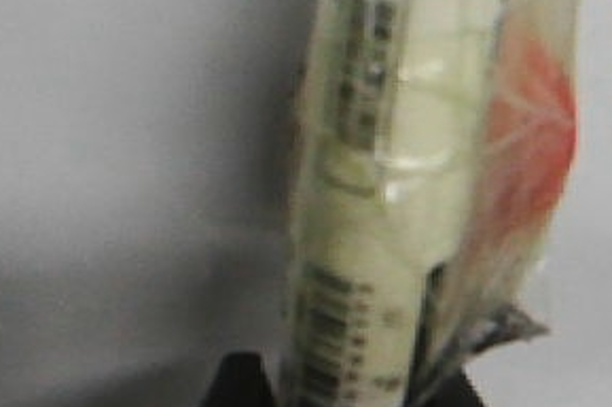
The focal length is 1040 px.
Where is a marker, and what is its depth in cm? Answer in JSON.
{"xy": [399, 79], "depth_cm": 8.3}
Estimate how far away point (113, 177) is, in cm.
13.1
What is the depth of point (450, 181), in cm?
8.8
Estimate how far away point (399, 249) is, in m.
0.09
